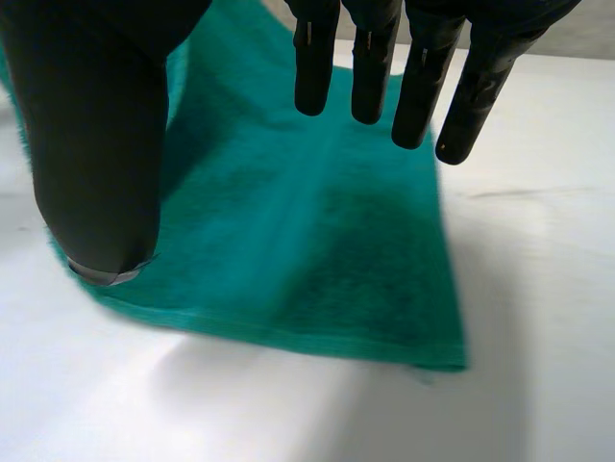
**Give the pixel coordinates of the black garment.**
Black garment not visible.

**From this vantage point, how far off is the point at (555, 122)?**
12.6 in.

**How far does the towel at pixel (307, 232) lie from the point of view of this shot?**
7.8 in.

